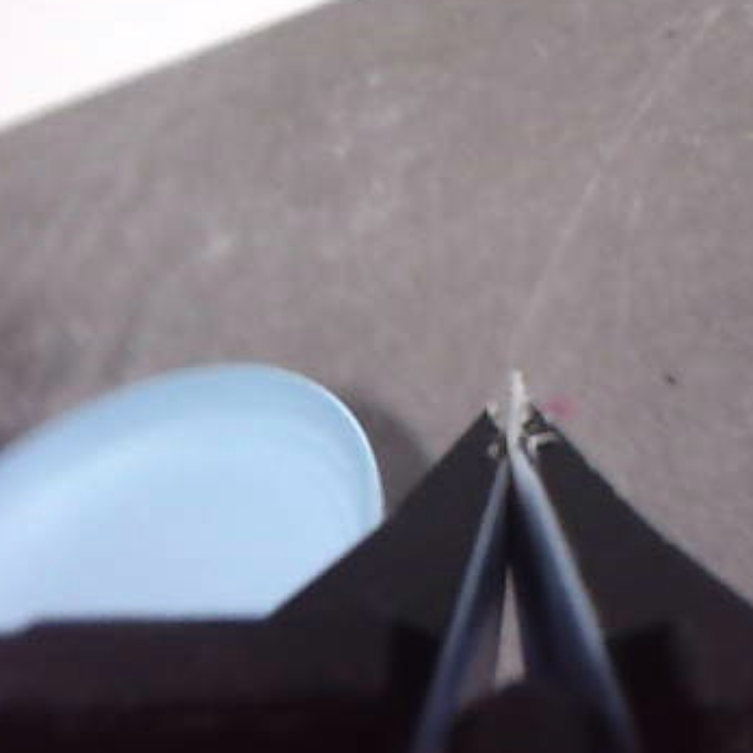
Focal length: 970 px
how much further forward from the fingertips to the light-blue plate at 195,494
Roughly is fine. 16 cm
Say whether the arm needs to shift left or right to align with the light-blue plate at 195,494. left
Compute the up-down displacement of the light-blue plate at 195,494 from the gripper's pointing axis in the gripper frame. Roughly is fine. down 12 cm
